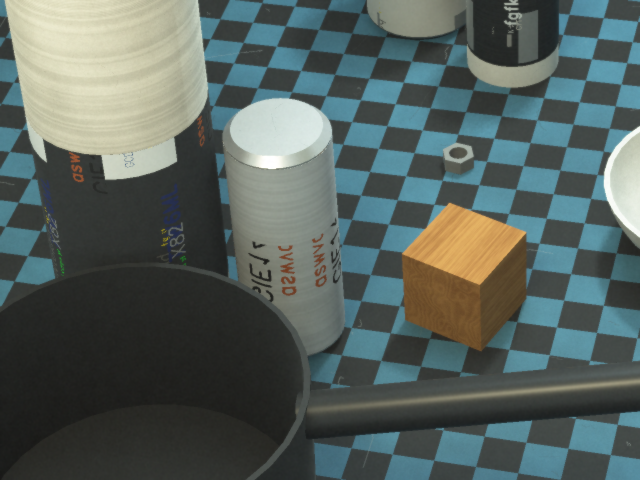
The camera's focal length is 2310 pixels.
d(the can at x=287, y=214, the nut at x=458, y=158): 21 centimetres
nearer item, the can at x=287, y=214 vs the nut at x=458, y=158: the can
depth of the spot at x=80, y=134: 107 centimetres
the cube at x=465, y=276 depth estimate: 116 centimetres
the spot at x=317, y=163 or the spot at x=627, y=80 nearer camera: the spot at x=317, y=163
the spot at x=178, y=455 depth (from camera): 113 centimetres
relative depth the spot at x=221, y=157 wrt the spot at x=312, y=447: 26 centimetres
